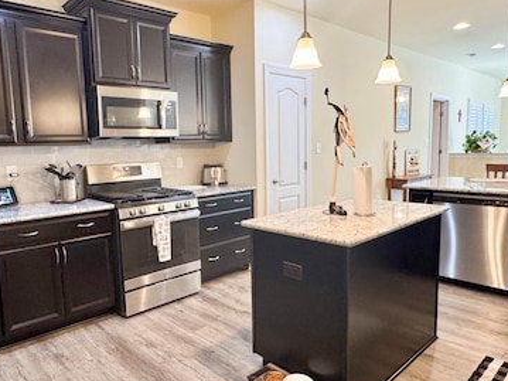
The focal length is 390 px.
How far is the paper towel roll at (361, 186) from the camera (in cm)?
226.4
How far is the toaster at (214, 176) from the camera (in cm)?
430.9
